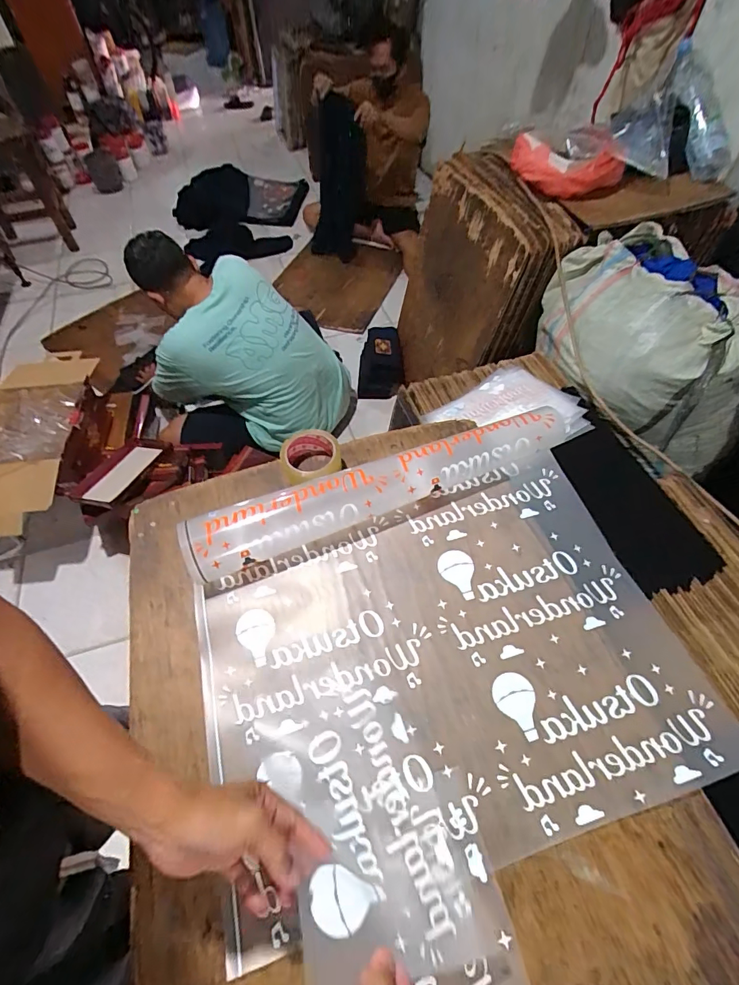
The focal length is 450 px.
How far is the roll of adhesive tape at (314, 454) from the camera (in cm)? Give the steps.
Edge pixels: (280, 464), (340, 446)
Actual size ≈ 10.1 cm
Size in the image = √((340 − 280)² + (464 − 446)²) = 63 px
Distance from the camera = focal length × actual size / size in the image = 450 × 10.1 / 63 = 72.1 cm
